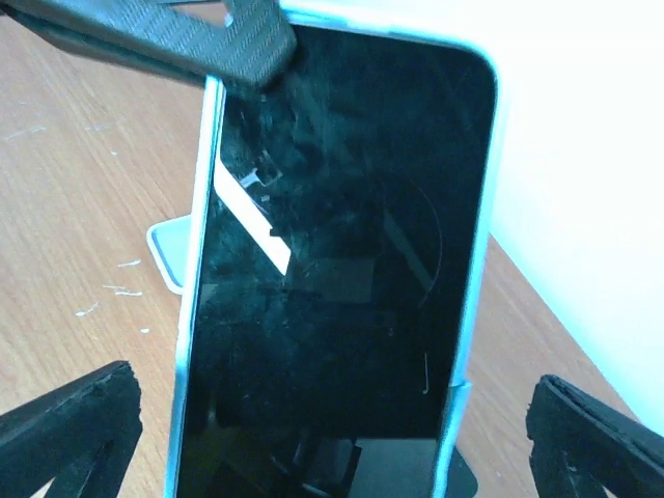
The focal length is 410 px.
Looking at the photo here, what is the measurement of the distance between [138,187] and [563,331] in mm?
553

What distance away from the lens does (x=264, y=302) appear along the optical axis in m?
0.107

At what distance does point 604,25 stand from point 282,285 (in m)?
0.464

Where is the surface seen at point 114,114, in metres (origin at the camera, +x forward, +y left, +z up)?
(0.449, 0.242, 0.148)

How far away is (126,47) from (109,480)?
0.100m

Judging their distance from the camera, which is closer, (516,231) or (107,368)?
(107,368)

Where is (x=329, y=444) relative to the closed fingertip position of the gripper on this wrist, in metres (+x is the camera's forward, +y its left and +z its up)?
(0.016, 0.002, -0.022)

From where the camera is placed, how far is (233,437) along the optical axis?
11.1 centimetres

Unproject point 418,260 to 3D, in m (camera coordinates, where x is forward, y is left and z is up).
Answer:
(0.107, -0.023, -0.004)

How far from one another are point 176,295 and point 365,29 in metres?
0.335

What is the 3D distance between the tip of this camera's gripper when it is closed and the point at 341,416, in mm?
20

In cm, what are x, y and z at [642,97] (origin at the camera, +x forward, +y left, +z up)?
(39.4, -30.6, 14.7)

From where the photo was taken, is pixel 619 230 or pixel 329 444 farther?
pixel 619 230

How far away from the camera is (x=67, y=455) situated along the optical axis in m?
0.071

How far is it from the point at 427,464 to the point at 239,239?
3.17 inches

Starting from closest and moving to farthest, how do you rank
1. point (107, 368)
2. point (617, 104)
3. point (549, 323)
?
point (107, 368) < point (617, 104) < point (549, 323)

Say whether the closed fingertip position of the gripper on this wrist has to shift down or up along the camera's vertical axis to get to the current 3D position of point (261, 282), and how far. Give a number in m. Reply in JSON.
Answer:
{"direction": "up", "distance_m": 0.023}

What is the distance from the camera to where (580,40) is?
415 mm

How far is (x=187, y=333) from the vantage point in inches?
4.21

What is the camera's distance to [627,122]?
41.2cm

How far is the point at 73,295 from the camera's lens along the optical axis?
0.350m

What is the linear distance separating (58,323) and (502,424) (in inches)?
17.61

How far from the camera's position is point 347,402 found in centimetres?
11.0

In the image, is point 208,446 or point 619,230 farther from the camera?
point 619,230

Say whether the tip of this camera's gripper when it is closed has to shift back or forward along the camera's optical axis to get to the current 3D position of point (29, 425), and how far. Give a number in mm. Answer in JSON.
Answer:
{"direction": "back", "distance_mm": 30}

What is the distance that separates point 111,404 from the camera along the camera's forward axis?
0.083 m

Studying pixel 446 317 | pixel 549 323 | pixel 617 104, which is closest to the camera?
pixel 446 317
